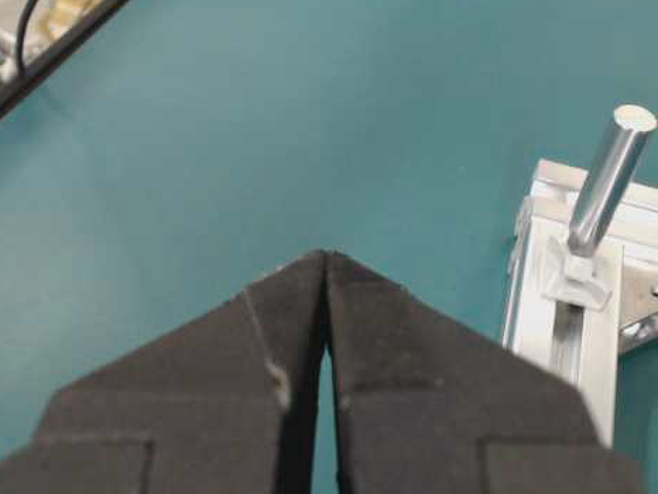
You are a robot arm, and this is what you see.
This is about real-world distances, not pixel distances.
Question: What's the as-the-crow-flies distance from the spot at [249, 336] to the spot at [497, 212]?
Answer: 0.242 meters.

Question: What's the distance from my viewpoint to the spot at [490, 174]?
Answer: 0.344 meters.

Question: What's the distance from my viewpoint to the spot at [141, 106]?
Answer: 0.349 meters.

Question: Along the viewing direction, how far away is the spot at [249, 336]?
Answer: 0.100 meters.

